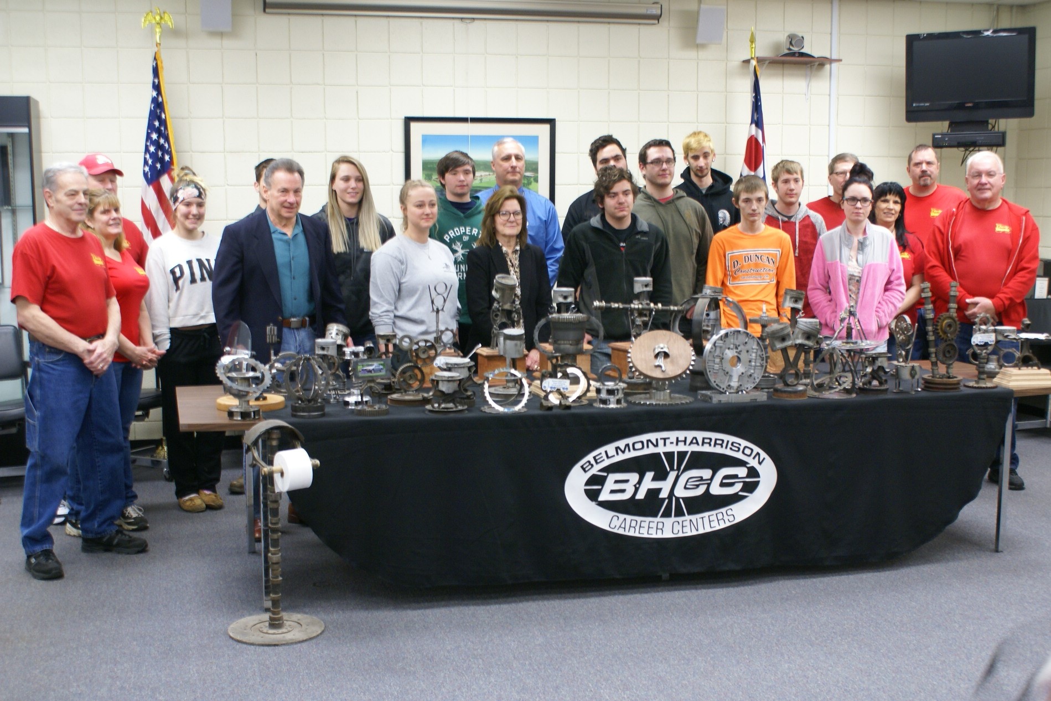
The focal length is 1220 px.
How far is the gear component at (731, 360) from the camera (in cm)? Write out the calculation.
Opposite edges: (735, 328), (735, 393)
Real size ≈ 27.8 cm
Apparent size = 393 - 328 = 65 px
Depth = focal length * real size / apparent size = 1220 * 27.8 / 65 = 521.8 cm
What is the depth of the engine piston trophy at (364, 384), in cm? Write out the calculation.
Opposite edges: (370, 346), (369, 416)
Real size ≈ 27.8 cm
Apparent size = sqrt((370 - 369)^2 + (416 - 346)^2) = 70 px
Depth = focal length * real size / apparent size = 1220 * 27.8 / 70 = 484.5 cm
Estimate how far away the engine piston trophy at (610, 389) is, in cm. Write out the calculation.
Opposite edges: (610, 363), (610, 408)
Real size ≈ 18.1 cm
Apparent size = 408 - 363 = 45 px
Depth = focal length * real size / apparent size = 1220 * 18.1 / 45 = 490.7 cm
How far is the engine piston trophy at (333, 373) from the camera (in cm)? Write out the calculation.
Opposite edges: (327, 338), (335, 402)
Real size ≈ 27.5 cm
Apparent size = sqrt((335 - 327)^2 + (402 - 338)^2) = 64 px
Depth = focal length * real size / apparent size = 1220 * 27.5 / 64 = 524.2 cm
